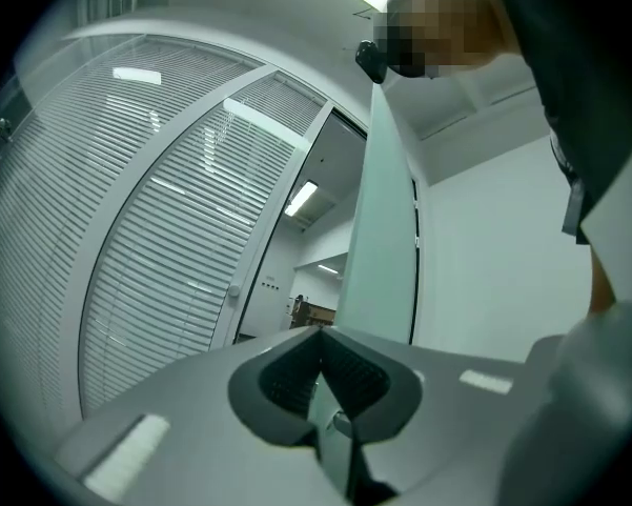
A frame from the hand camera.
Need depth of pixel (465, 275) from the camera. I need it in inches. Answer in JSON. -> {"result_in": 26.5}
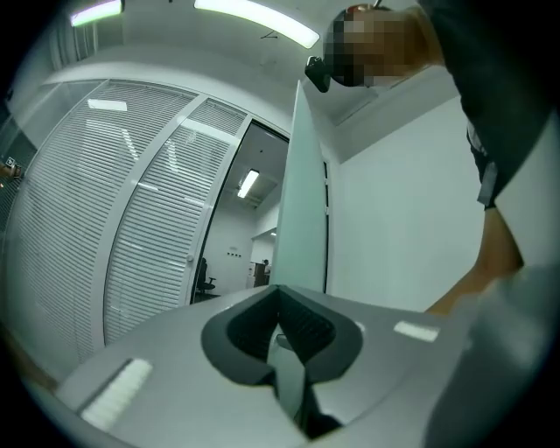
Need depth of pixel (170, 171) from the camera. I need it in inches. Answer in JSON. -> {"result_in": 20.5}
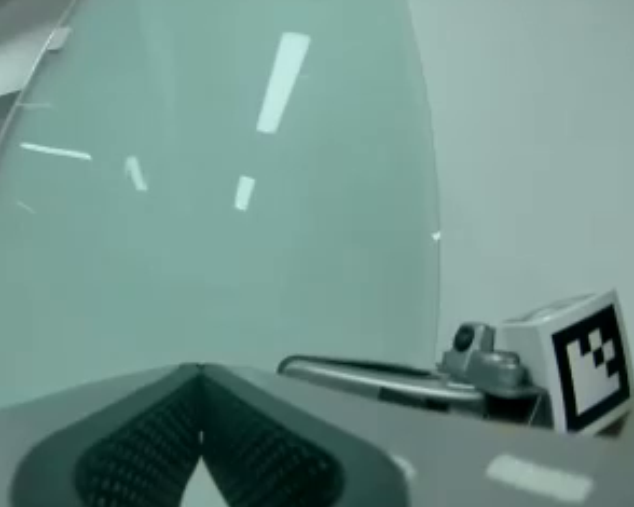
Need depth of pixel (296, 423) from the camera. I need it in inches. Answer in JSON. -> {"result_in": 2.9}
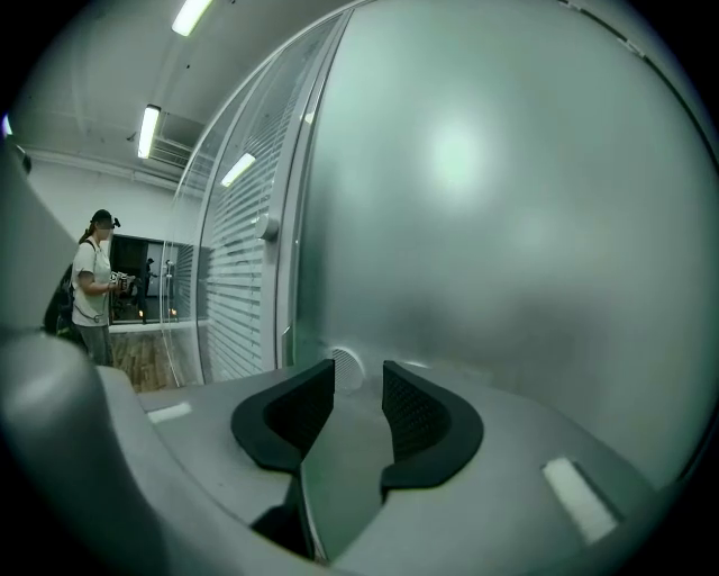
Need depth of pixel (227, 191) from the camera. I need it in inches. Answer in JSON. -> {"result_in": 12.7}
